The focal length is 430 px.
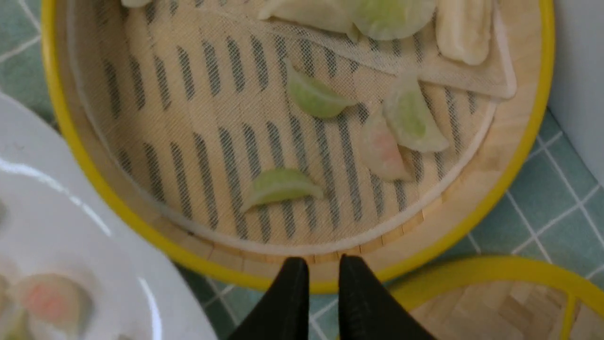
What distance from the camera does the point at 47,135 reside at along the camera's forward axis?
24.5 centimetres

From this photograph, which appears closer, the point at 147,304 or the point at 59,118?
the point at 59,118

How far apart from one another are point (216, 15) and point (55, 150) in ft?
0.398

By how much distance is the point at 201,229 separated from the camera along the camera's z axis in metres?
0.247

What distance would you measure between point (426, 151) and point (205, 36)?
149mm

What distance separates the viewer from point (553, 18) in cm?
24.0

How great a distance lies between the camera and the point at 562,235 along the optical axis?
312mm

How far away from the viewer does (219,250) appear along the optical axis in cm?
23.3

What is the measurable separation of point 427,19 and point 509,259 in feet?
0.541

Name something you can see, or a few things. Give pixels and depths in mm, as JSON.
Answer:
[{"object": "basket", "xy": [515, 156], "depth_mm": 231}]

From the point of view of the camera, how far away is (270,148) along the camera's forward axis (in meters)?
0.254

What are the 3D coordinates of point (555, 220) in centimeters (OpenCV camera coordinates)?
(17.7, 3.1, 31.2)

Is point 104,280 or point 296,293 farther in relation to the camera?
point 104,280

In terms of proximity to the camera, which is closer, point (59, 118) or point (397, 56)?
point (59, 118)

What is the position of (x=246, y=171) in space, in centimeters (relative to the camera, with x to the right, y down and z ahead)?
(-3.8, -0.4, 25.2)

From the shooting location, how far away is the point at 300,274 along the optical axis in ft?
0.334

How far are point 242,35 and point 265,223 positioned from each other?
0.367 feet

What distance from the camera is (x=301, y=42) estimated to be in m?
0.255
